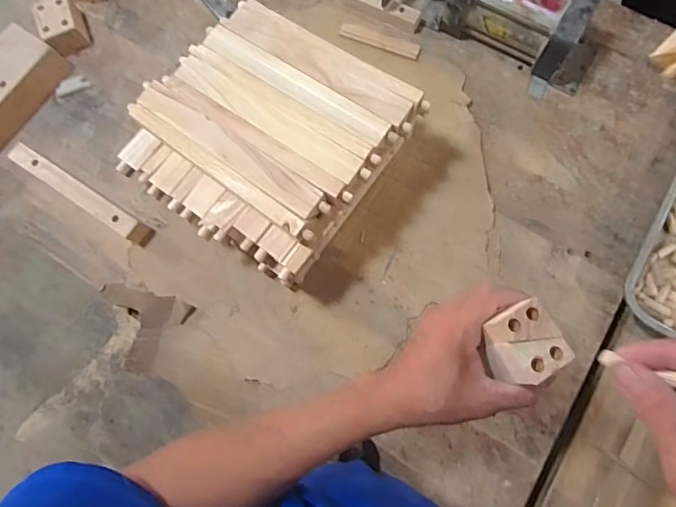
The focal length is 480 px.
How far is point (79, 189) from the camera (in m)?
0.667
